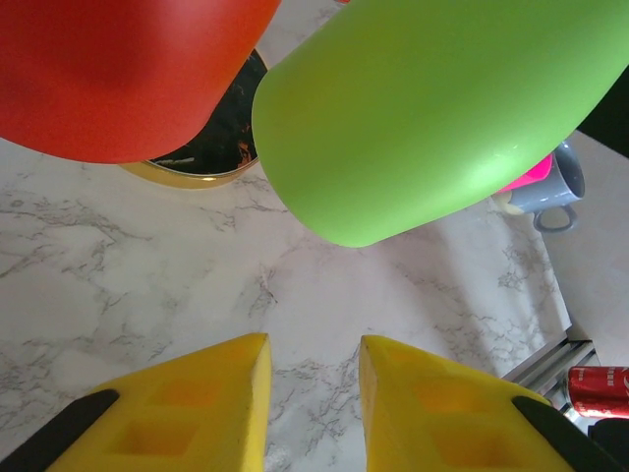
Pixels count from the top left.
Which would the camera see as farther away: the spot at [473, 246] or the spot at [188, 365]?
[a] the spot at [188, 365] [b] the spot at [473, 246]
[b] the spot at [473, 246]
What's the extra depth of the spot at [247, 218] beyond the spot at [17, 56]?
[a] 223 mm [b] 119 mm
[a] 223 mm
Of the spot at [600, 342] and the spot at [436, 48], which sits deeper in the scene?
[a] the spot at [436, 48] [b] the spot at [600, 342]
[b] the spot at [600, 342]
what is distance of the spot at [102, 79] to the camera
[a] 121 mm [b] 77 mm
[b] 77 mm
I'd like to know the distance between the spot at [600, 342] and the spot at [17, 56].
[a] 271 mm [b] 1333 mm [c] 783 mm [d] 460 mm
[c] 783 mm
How far is it from the spot at [473, 246] over to the spot at [102, 79]?
[a] 681 mm [b] 327 mm [c] 226 mm [d] 472 mm
[d] 472 mm
